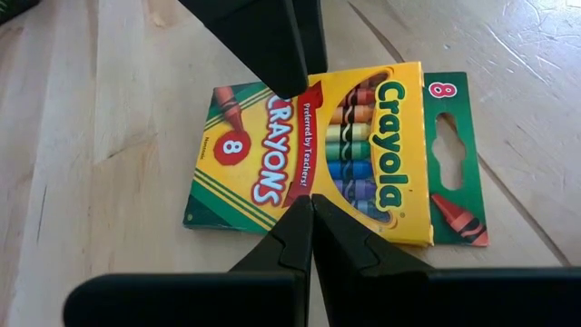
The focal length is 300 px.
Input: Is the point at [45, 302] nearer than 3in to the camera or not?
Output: no
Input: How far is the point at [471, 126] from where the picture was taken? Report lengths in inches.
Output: around 4.1in
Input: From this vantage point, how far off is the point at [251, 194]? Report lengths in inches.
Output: around 4.3in
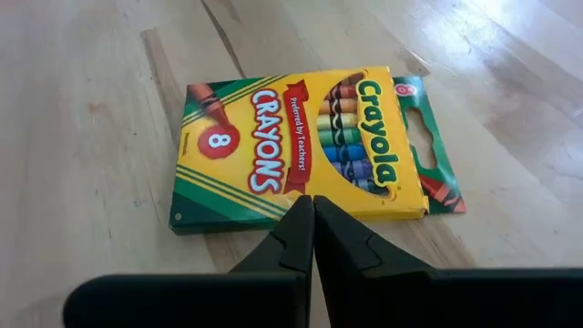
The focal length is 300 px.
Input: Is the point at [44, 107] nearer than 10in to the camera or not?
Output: yes
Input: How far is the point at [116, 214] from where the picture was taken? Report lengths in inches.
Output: around 4.8in
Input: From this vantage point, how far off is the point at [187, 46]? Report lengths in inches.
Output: around 6.6in
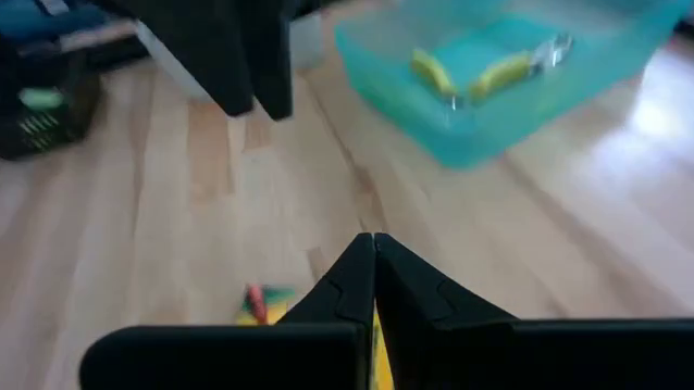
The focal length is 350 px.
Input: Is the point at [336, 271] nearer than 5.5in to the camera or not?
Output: yes
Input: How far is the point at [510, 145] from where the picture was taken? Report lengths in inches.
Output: around 11.3in
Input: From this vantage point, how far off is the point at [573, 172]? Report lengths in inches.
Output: around 10.3in
